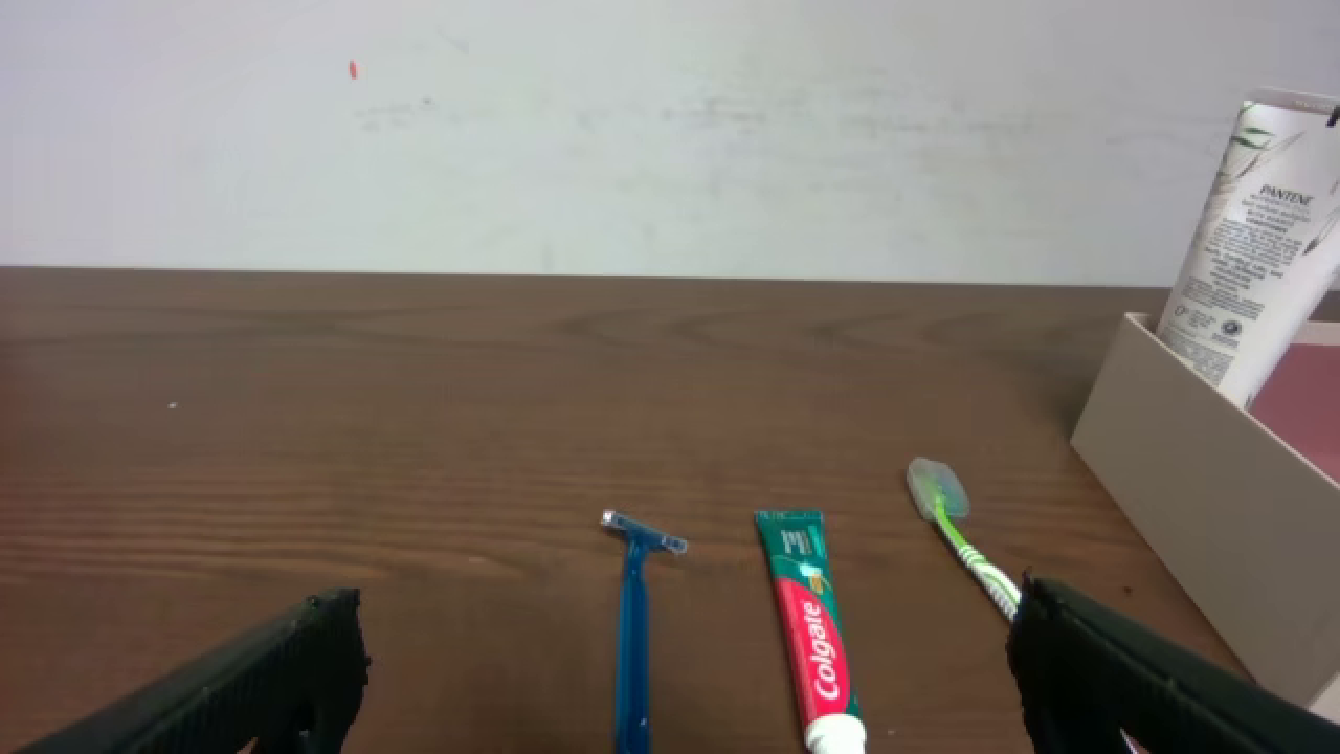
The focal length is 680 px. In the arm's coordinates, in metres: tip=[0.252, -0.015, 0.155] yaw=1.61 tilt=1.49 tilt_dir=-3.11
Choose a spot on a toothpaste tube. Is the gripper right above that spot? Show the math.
Toothpaste tube: at (813, 641)
Spot straight below the gripper: below the picture
Offset right in the picture ≈ 0.069 m
Offset up in the picture ≈ 0.117 m
Picture right, in the arm's axes = (cos(yaw), sin(yaw)) = (cos(1.61), sin(1.61)) = (-0.039, 0.999)
Picture up, in the arm's axes = (-sin(yaw), cos(yaw)) = (-0.999, -0.039)
Move = offset right · picture right + offset up · picture up = 0.069 · (-0.039, 0.999) + 0.117 · (-0.999, -0.039) = (-0.120, 0.064) m
New position = tip + move = (0.252, -0.015) + (-0.120, 0.064) = (0.132, 0.049) m
Distance to move = √((-0.120)² + 0.064²) = 0.136 m
Lined up (within 0.02 m)? 0.136 ≥ 0.02, so no
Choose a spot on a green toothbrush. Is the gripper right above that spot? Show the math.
Green toothbrush: at (936, 491)
Spot straight below the gripper: below the picture
Offset right in the picture ≈ 0.154 m
Offset up in the picture ≈ 0.220 m
Picture right, in the arm's axes = (cos(yaw), sin(yaw)) = (cos(1.61), sin(1.61)) = (-0.039, 0.999)
Picture up, in the arm's axes = (-sin(yaw), cos(yaw)) = (-0.999, -0.039)
Move = offset right · picture right + offset up · picture up = 0.154 · (-0.039, 0.999) + 0.220 · (-0.999, -0.039) = (-0.226, 0.145) m
New position = tip + move = (0.252, -0.015) + (-0.226, 0.145) = (0.026, 0.130) m
Distance to move = √((-0.226)² + 0.145²) = 0.269 m
Lined up (within 0.02 m)? 0.269 ≥ 0.02, so no
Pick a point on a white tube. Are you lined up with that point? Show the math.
White tube: at (1257, 239)
Spot straight below the gripper: below the picture
Offset right in the picture ≈ 0.274 m
Offset up in the picture ≈ 0.238 m
Picture right, in the arm's axes = (cos(yaw), sin(yaw)) = (cos(1.61), sin(1.61)) = (-0.039, 0.999)
Picture up, in the arm's axes = (-sin(yaw), cos(yaw)) = (-0.999, -0.039)
Move = offset right · picture right + offset up · picture up = 0.274 · (-0.039, 0.999) + 0.238 · (-0.999, -0.039) = (-0.248, 0.264) m
New position = tip + move = (0.252, -0.015) + (-0.248, 0.264) = (0.004, 0.249) m
Distance to move = √((-0.248)² + 0.264²) = 0.362 m
Lined up (within 0.02 m)? 0.362 ≥ 0.02, so no
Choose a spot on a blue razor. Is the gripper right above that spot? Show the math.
Blue razor: at (635, 627)
Spot straight below the gripper: below the picture
Offset right in the picture ≈ -0.004 m
Offset up in the picture ≈ 0.134 m
Picture right, in the arm's axes = (cos(yaw), sin(yaw)) = (cos(1.61), sin(1.61)) = (-0.039, 0.999)
Picture up, in the arm's axes = (-sin(yaw), cos(yaw)) = (-0.999, -0.039)
Move = offset right · picture right + offset up · picture up = -0.004 · (-0.039, 0.999) + 0.134 · (-0.999, -0.039) = (-0.134, -0.009) m
New position = tip + move = (0.252, -0.015) + (-0.134, -0.009) = (0.118, -0.024) m
Distance to move = √((-0.134)² + (-0.009)²) = 0.134 m
Lined up (within 0.02 m)? 0.134 ≥ 0.02, so no
